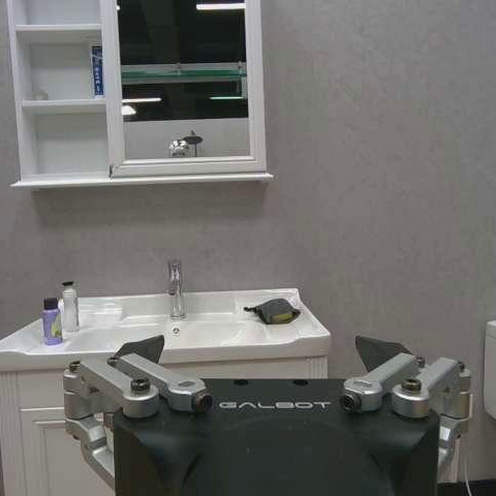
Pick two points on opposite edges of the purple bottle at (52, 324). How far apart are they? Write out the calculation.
Physical size ≈ 12.3 cm
Endpoints: (51, 297), (53, 344)
Apparent size = √((53 - 51)² + (344 - 297)²) = 47 px
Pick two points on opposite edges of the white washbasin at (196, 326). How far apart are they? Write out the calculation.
Physical size ≈ 78.6 cm
Endpoints: (8, 336), (318, 321)
Apparent size = √((318 - 8)² + (336 - 321)²) = 310 px
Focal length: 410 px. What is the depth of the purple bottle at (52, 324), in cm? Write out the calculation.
Depth = focal length × physical size / apparent size = 410 × 12.3 / 47 = 107.3 cm
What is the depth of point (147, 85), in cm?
123.4
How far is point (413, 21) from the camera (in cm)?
133.3
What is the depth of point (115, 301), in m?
1.345
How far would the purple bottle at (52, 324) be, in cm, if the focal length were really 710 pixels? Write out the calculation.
Depth = focal length × physical size / apparent size = 710 × 12.3 / 47 = 185.8 cm
